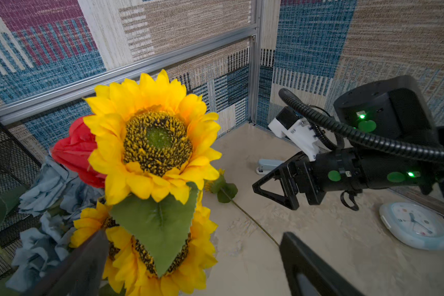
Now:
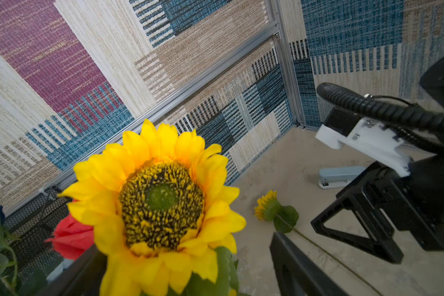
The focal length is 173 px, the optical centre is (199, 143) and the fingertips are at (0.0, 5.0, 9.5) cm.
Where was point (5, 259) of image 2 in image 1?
out of view
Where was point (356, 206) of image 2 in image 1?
[281, 175]
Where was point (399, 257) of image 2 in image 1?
[296, 206]
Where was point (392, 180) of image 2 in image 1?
[304, 162]
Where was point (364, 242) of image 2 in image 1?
[280, 198]
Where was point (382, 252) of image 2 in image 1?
[288, 203]
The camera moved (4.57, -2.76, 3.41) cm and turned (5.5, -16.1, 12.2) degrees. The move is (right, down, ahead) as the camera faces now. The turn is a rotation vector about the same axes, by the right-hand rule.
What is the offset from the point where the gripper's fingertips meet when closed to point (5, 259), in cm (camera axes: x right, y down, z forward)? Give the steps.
Match in image 1: out of view, so can't triangulate
Estimated depth ≈ 18.5 cm
Right of the camera ≈ -20.9 cm
Down from the camera ≈ 11.8 cm
From the fingertips = (right, down, depth) − fingertips = (-20.9, 11.8, 18.5) − (0.0, 5.0, 9.5) = (-20.9, 6.8, 9.0) cm
Between the fingers? no
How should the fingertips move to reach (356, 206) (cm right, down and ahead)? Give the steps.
Match in image 1: (281, 175)
Lens distortion: small
Corrected for the turn = (281, 175) rotated by (-5.5, 16.1, -12.2) degrees = (363, 173)
Shift in y = 173 − 206 = -33 px
Pixels from centre = 173 − 143 = 30 px
Depth = (focal length × move down − pixels from centre × move ahead) / shift = (173 × (-2.76) − 30 × 3.41) / (-33) = (-477.48 − 102.3) / (-33) = -579.78 / (-33) = 17.6 cm
Right of the camera ≈ 16.1 cm
Down from the camera ≈ 6.1 cm
From the fingertips = (right, down, depth) − fingertips = (16.1, 6.1, 17.6) − (0.0, 5.0, 9.5) = (16.1, 1.1, 8.1) cm
Between the fingers? no
